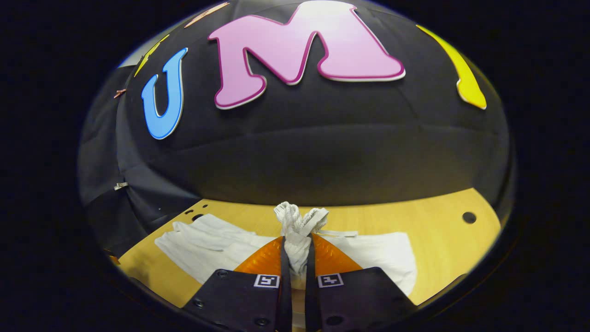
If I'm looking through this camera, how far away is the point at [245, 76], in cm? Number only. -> 25.6
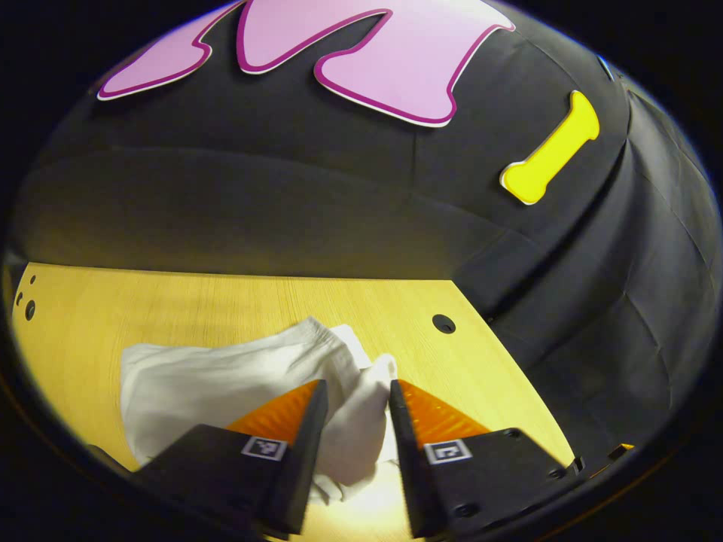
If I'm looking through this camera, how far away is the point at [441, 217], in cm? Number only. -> 32.7
